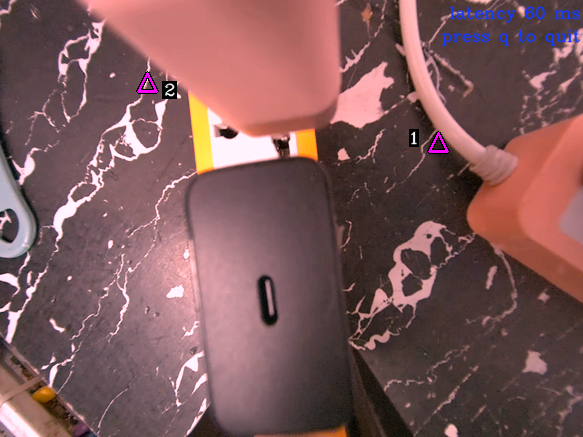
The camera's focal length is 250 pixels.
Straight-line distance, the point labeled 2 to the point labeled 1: 153 millimeters.
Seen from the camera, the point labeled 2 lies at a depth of 134 millimeters.
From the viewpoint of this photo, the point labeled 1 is 118 millimeters away.
